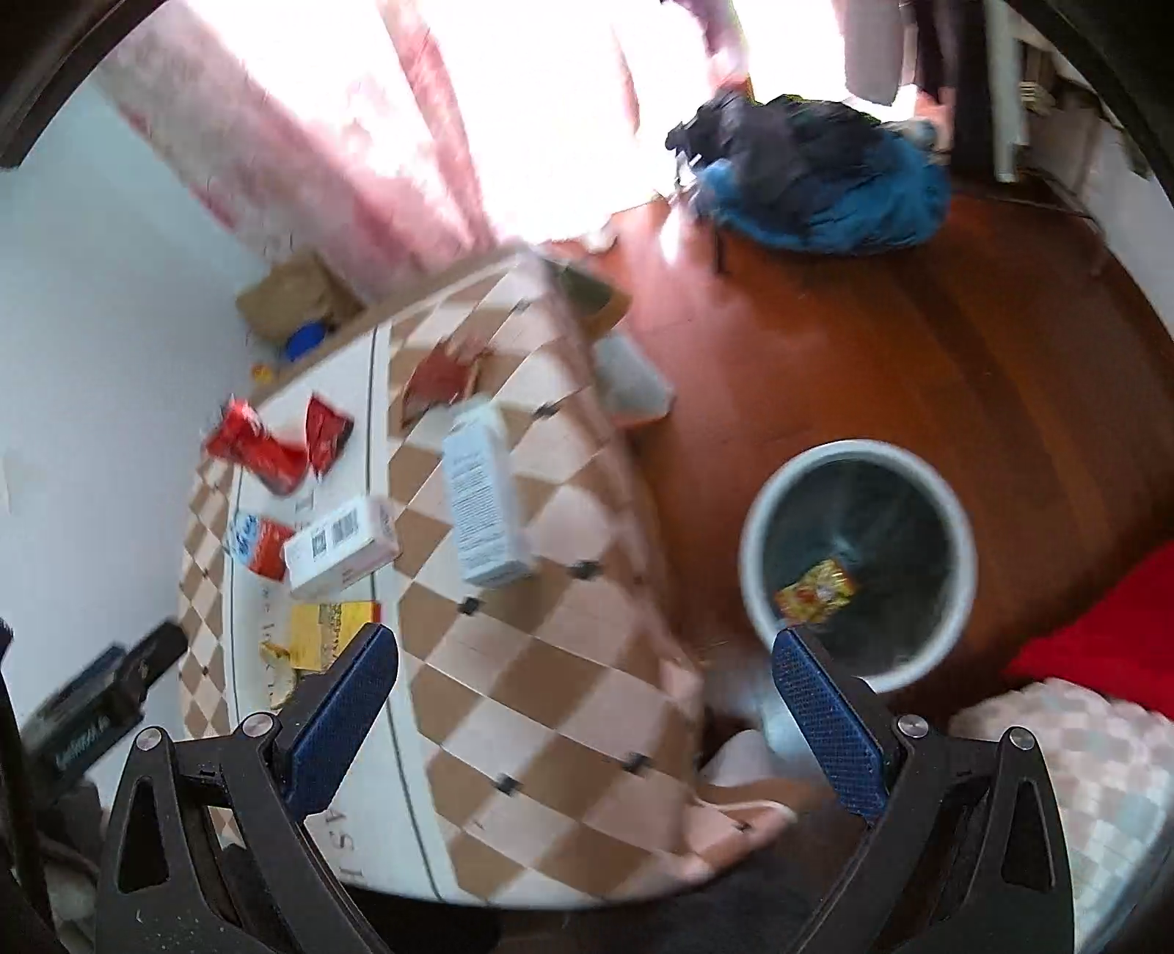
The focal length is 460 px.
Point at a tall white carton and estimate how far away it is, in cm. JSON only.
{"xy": [485, 500], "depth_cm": 25.9}
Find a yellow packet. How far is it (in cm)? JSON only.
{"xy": [323, 635], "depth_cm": 28.8}
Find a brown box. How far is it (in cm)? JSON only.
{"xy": [294, 294], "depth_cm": 89.0}
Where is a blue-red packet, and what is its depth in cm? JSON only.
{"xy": [257, 544], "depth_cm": 31.8}
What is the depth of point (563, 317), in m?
0.398
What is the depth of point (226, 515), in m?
0.401
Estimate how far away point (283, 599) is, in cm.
32.8
